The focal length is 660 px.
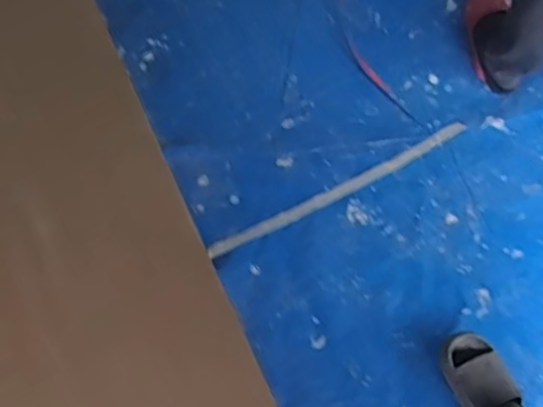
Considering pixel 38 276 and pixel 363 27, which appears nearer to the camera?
pixel 38 276

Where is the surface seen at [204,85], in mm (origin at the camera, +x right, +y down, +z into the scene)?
(-157, -275, 1613)

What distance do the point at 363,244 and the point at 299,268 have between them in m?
0.148

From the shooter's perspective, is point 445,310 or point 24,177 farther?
point 445,310

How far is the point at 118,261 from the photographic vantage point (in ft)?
2.529

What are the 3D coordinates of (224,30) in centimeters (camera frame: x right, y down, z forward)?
(-11.3, -41.8, 168.5)

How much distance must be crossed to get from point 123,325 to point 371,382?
0.691m

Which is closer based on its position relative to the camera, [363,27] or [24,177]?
[24,177]

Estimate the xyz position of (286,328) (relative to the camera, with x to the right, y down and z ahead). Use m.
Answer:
(0.032, 0.260, 1.343)

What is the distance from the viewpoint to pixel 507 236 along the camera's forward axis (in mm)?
1405

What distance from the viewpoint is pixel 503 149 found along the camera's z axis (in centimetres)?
149.4

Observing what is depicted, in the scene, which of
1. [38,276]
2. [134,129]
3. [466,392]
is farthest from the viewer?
[466,392]

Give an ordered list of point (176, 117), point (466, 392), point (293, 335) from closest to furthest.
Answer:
point (466, 392)
point (293, 335)
point (176, 117)

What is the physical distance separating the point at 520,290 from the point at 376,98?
0.554 metres

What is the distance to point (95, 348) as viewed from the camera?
0.732 metres

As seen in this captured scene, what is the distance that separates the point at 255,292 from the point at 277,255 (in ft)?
0.316

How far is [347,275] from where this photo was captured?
54.68 inches

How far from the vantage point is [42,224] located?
0.802 meters

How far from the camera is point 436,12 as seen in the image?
5.490 feet

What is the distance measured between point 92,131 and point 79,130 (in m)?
0.016

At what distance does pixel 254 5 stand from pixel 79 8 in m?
0.876

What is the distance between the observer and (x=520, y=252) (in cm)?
138.4

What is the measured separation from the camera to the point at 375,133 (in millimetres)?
1537
